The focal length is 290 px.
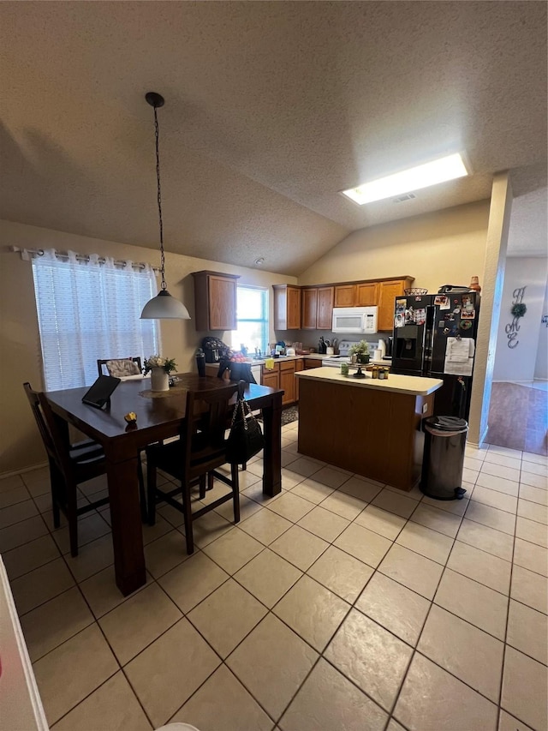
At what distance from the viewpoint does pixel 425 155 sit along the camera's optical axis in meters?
2.77

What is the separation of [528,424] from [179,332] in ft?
17.1

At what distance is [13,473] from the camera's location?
2906 mm

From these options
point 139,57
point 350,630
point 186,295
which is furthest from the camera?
point 186,295

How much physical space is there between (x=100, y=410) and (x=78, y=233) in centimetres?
232

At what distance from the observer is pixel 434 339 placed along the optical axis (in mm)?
3742

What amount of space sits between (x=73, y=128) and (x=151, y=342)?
226 cm

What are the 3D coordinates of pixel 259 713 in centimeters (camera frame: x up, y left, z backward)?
(-135, 6, -114)

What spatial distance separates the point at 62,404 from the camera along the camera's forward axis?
6.95 ft

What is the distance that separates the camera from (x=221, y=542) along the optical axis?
2016mm

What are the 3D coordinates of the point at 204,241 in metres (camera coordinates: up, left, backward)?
(1.71, 0.96, -4.07)

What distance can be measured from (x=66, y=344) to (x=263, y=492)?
2.61m

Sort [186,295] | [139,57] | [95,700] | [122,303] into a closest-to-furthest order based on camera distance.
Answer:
1. [95,700]
2. [139,57]
3. [122,303]
4. [186,295]

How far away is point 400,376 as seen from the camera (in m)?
2.91

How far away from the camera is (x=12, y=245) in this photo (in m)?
2.81

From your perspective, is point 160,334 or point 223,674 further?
point 160,334

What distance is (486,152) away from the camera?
279 cm

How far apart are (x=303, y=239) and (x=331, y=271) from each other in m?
0.95

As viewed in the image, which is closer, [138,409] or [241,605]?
[241,605]

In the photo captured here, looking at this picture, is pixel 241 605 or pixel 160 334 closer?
pixel 241 605

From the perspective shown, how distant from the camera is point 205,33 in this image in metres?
1.66

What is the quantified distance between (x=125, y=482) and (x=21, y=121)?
266 centimetres

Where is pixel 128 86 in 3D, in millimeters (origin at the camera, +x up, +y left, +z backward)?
(1914, 1001, -2020)
